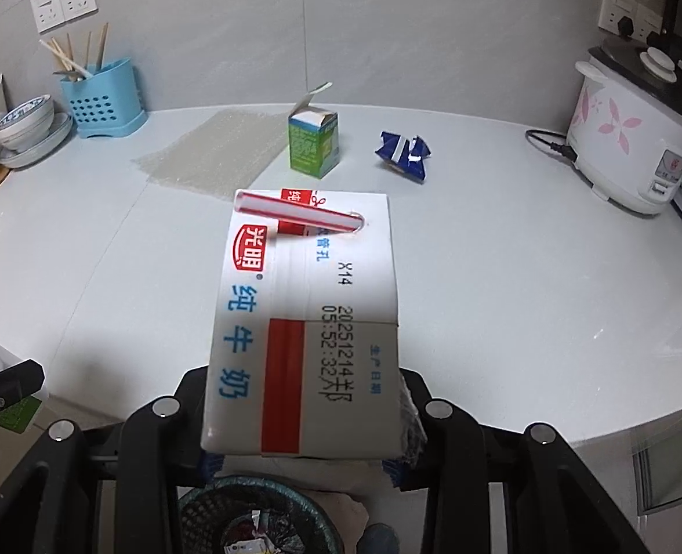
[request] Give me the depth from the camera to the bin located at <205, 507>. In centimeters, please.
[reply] 50.5
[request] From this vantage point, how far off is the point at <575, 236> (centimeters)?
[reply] 39.2
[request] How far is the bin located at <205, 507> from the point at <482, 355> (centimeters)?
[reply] 53.8
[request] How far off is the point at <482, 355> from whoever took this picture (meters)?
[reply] 0.292
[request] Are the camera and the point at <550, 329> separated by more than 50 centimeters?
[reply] nope
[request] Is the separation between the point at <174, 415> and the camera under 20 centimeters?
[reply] yep
